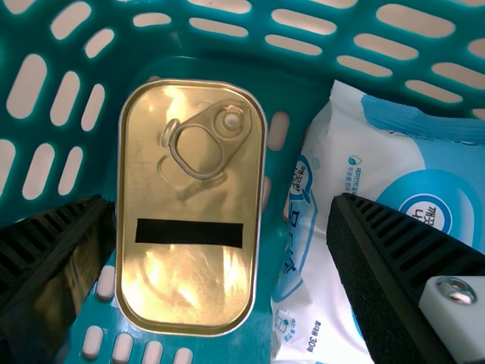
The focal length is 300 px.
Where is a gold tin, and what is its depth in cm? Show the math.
Position in the image: (192, 136)
Edge pixels: (182, 333), (195, 81)
Size in the image = √((195 − 182)² + (333 − 81)²) = 252 px
Real size ≈ 10.1 cm
Depth = focal length × real size ÷ size in the image = 300 × 10.1 ÷ 252 = 12.0 cm
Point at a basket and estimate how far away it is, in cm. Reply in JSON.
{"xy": [74, 57], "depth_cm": 11.5}
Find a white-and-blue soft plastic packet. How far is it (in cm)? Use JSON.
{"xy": [373, 148], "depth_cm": 11.7}
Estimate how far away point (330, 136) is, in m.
0.120
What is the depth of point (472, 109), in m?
0.135
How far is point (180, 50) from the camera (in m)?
0.150
